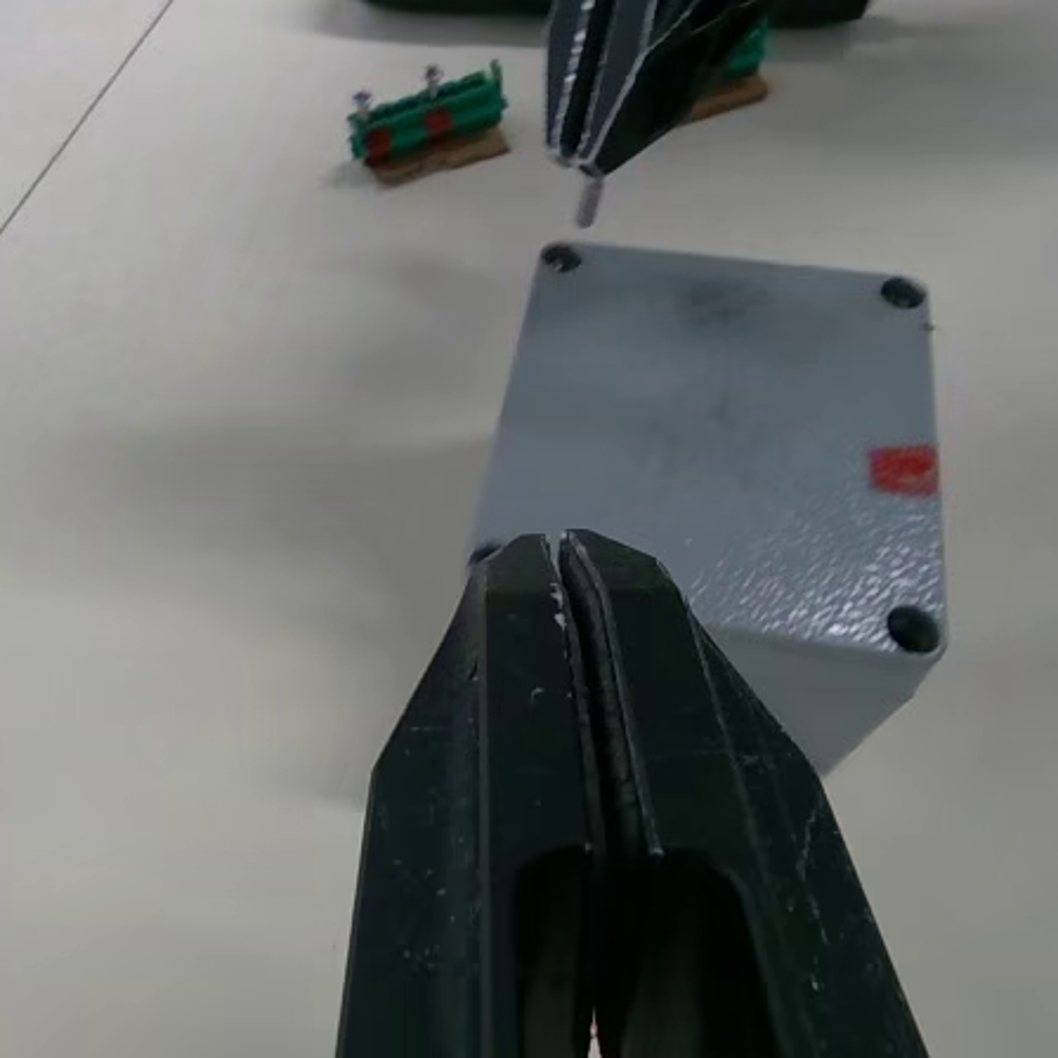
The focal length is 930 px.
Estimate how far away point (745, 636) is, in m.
0.12
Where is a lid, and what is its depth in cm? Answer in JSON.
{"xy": [728, 397], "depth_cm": 14.3}
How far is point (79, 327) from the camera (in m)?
0.25
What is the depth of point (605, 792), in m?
0.06
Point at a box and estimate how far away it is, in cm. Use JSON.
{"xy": [820, 681], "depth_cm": 12.7}
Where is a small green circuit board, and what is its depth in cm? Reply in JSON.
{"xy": [426, 126], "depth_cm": 24.8}
